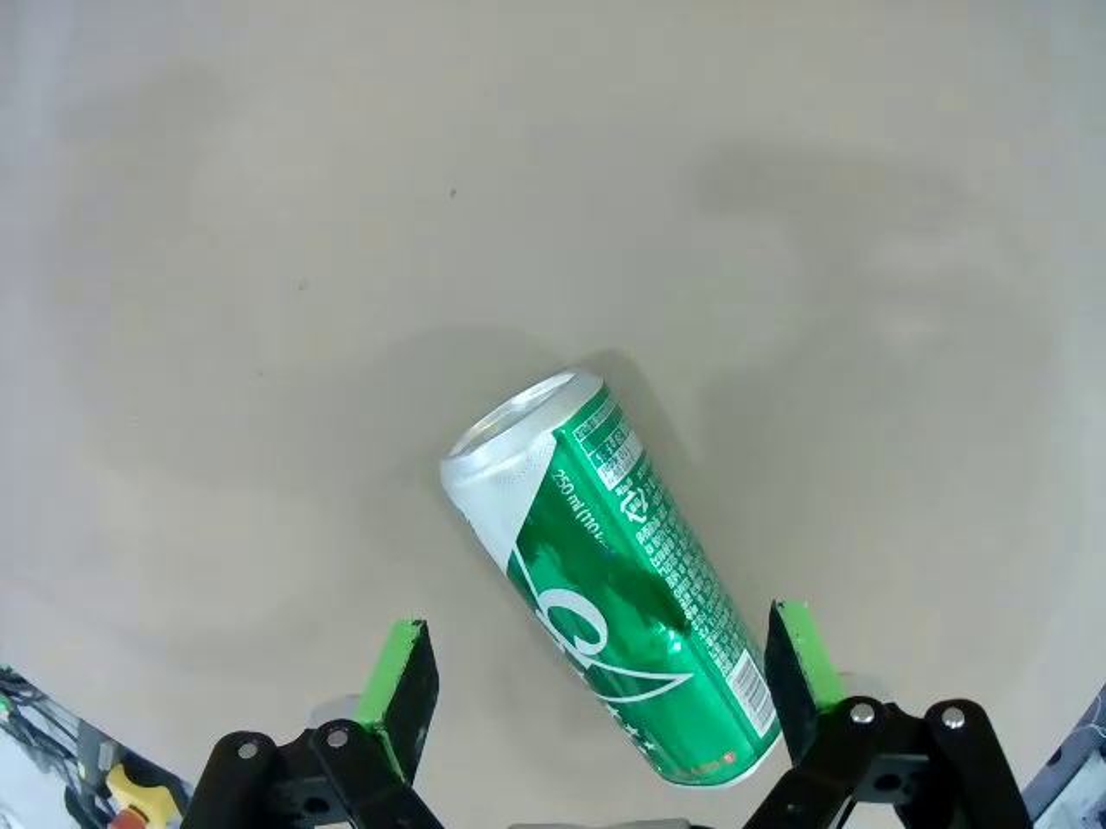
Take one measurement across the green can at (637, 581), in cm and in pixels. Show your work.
Actual span ~ 4.9 cm
Endpoints: (550, 635), (699, 544)
Span in pixels = sqrt((699 - 550)**2 + (635 - 544)**2) = 175 px
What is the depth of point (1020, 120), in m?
0.142
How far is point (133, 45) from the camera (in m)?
0.179
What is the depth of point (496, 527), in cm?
16.1
